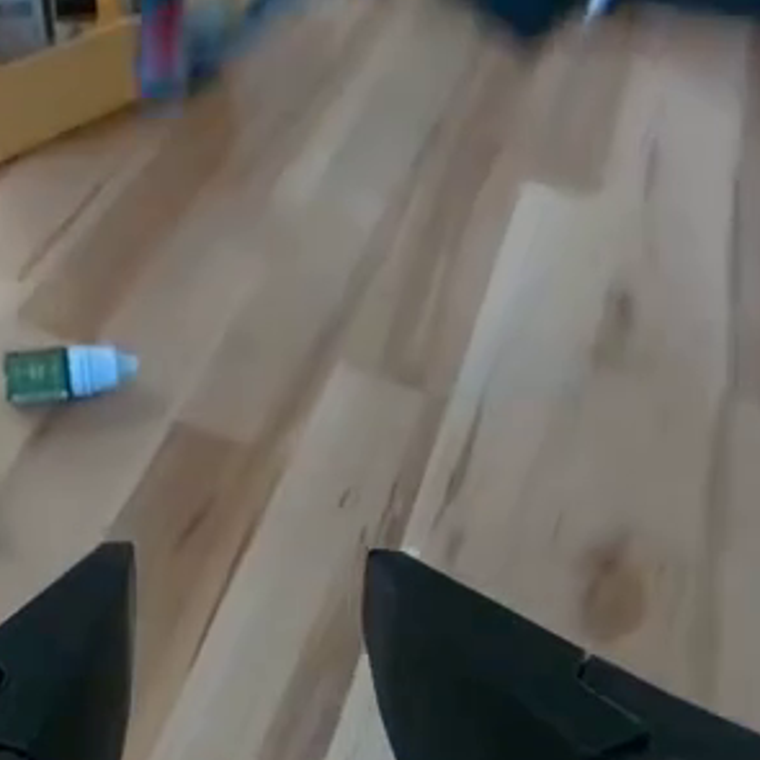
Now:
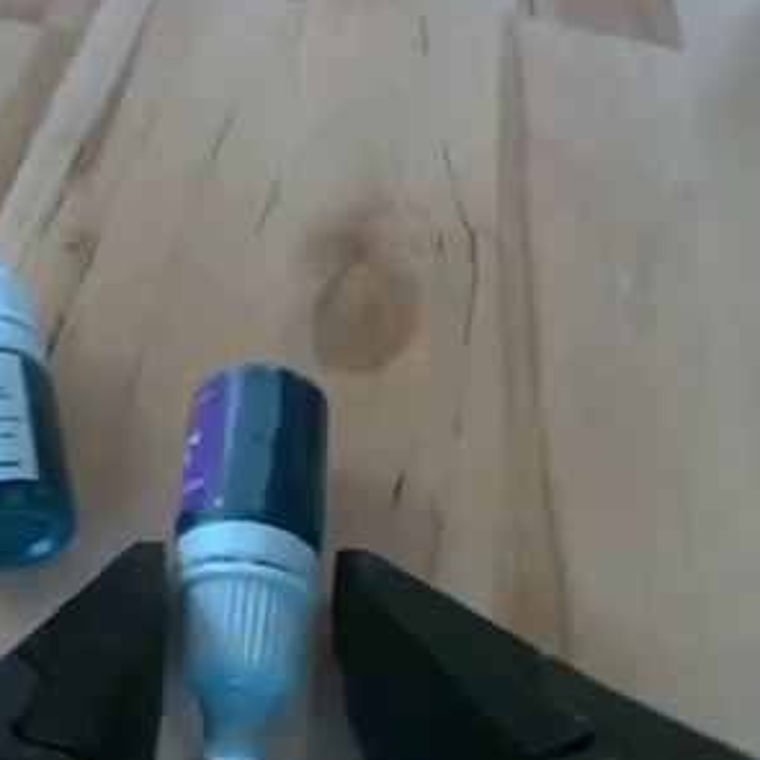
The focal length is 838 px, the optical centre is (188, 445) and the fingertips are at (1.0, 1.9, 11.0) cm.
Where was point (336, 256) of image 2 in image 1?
[596, 568]
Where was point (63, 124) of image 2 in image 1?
[440, 462]
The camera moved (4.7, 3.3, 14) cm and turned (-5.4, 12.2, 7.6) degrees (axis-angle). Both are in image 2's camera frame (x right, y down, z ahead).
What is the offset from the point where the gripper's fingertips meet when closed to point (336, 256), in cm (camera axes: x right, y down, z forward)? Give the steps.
In image 1: (596, 568)
Lens distortion: small
With the camera's turn undone = (596, 568) rotated by (5.4, -12.2, -7.6) degrees = (398, 443)
Shift in y = 443 - 256 = 187 px
Pixels from centre = 443 - 445 = -2 px
Depth = (focal length · move down - pixels from centre · move ahead) / shift = (838 · 3.3 - (-2) · 14) / 187 = (2765.4 - (-28)) / 187 = 2793.4 / 187 = 14.9 cm
Right of the camera = (x - centre x) · depth / focal length = (336 - 188) · 14.9 / 838 = 2.6 cm
Down from the camera = (y - centre y) · depth / focal length = (256 - 445) · 14.9 / 838 = -3.4 cm
From the fingertips = (right, down, depth) - fingertips = (2.6, -3.4, 14.9) - (1.0, 1.9, 11.0) = (1.6, -5.3, 3.9) cm
Would closing now pinch that exact spot? no
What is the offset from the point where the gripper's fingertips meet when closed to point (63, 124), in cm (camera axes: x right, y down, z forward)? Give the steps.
In image 1: (440, 462)
Lens distortion: small
With the camera's turn undone = (440, 462) rotated by (5.4, -12.2, -7.6) degrees = (250, 363)
Shift in y = 363 - 124 = 239 px
Pixels from centre = 363 - 445 = -82 px
Depth = (focal length · move down - pixels from centre · move ahead) / shift = (838 · 3.3 - (-82) · 14) / 239 = (2765.4 - (-1148)) / 239 = 3913.4 / 239 = 16.4 cm
Right of the camera = (x - centre x) · depth / focal length = (63 - 188) · 16.4 / 838 = -2.4 cm
Down from the camera = (y - centre y) · depth / focal length = (124 - 445) · 16.4 / 838 = -6.3 cm
From the fingertips = (right, down, depth) - fingertips = (-2.4, -6.3, 16.4) - (1.0, 1.9, 11.0) = (-3.4, -8.2, 5.4) cm
Would closing now pinch that exact spot? no
